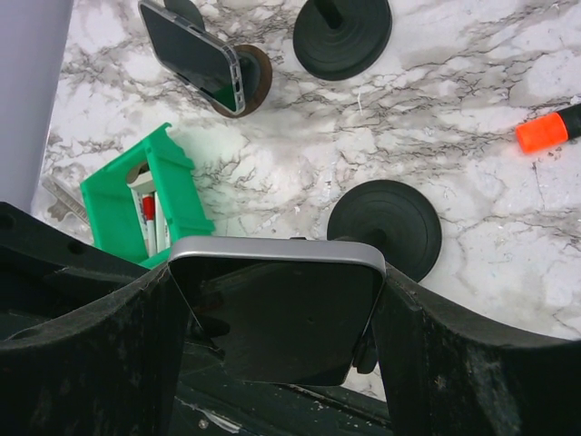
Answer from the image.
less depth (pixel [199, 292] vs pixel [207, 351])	Pixel [199, 292].
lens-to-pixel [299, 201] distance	408mm.
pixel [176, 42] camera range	365mm.
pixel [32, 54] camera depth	609mm.
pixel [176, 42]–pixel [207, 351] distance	330mm.
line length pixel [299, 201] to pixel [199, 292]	289mm.
